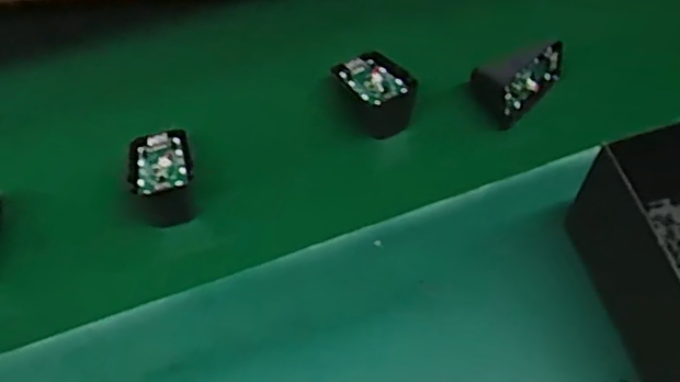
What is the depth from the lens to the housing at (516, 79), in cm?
50.1
